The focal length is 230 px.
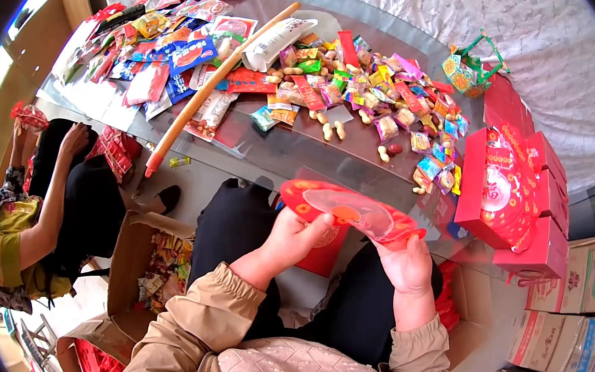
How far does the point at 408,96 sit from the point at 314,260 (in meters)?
0.492

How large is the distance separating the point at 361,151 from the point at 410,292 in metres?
0.295

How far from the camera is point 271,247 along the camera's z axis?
1.040ft

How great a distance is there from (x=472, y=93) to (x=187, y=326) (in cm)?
97.8

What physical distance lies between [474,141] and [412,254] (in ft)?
1.458

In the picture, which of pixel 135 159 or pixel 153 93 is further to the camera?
pixel 135 159

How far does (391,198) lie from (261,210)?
76.0 cm

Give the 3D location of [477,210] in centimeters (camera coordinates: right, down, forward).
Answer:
(39.3, 4.6, 37.7)

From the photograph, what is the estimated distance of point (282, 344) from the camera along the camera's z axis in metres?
0.298

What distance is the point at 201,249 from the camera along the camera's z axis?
0.355 metres

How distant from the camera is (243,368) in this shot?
0.682 ft

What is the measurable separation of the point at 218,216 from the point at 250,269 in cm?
10.5

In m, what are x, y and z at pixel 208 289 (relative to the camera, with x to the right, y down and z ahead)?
(-0.131, 0.149, 0.287)

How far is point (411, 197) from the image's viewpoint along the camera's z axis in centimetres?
95.0

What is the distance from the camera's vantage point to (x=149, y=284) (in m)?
0.663

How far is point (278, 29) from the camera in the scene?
436 mm

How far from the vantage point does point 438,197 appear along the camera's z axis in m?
0.980

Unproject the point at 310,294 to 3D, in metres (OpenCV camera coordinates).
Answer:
(0.048, 0.414, 0.793)

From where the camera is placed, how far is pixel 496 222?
0.380 m
